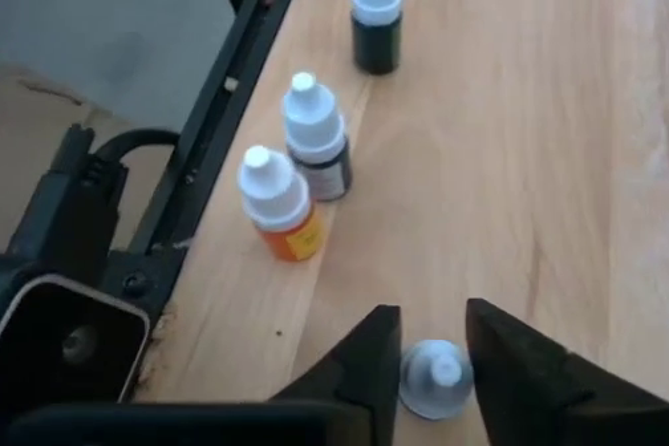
The estimated width of the small white-capped bottle seen at [315, 125] is 1.6 cm.
The small white-capped bottle seen at [315, 125] lies at roughly 11.4 cm from the camera.
